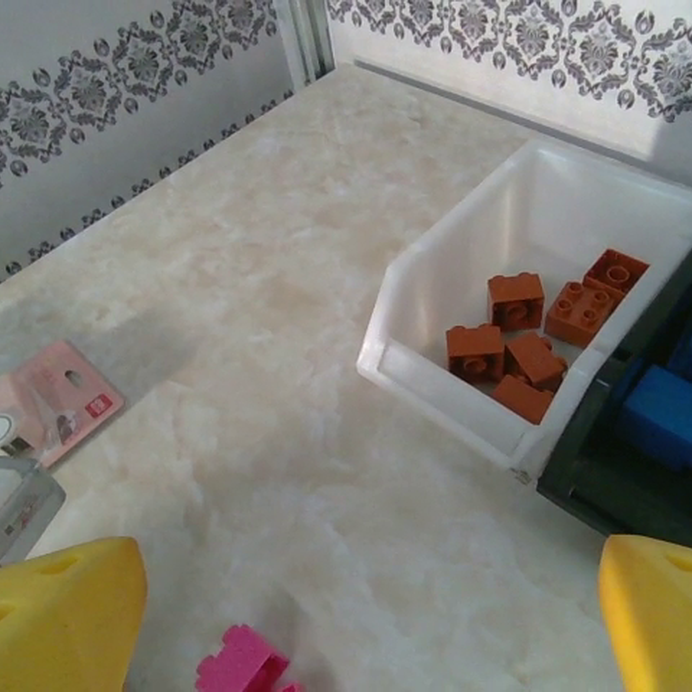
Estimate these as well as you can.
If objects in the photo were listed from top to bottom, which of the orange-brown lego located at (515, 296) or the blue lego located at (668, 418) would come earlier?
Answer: The orange-brown lego
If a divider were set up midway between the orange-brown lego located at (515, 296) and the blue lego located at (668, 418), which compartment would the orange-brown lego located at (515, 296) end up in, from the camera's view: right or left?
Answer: Left
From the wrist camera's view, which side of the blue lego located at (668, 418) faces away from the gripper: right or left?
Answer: Right
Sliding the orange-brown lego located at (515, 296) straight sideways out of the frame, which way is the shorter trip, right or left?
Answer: Right
